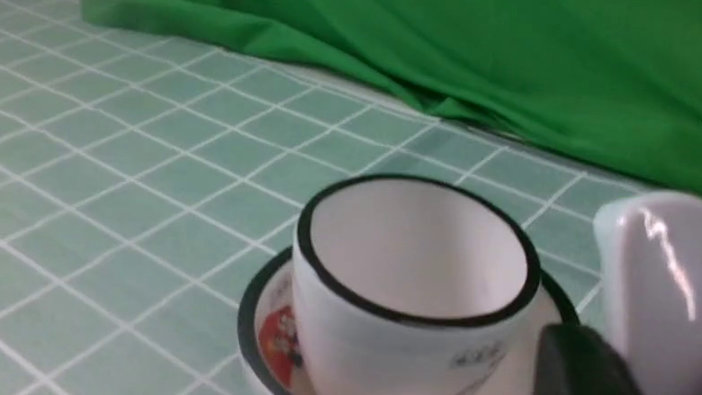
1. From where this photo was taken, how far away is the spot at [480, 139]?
about 47.5 centimetres
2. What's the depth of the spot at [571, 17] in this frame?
about 44.3 centimetres
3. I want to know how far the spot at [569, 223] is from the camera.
about 40.6 centimetres
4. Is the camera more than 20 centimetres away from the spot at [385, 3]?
yes
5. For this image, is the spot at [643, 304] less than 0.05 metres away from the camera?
no
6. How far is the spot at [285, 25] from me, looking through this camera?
about 55.8 centimetres
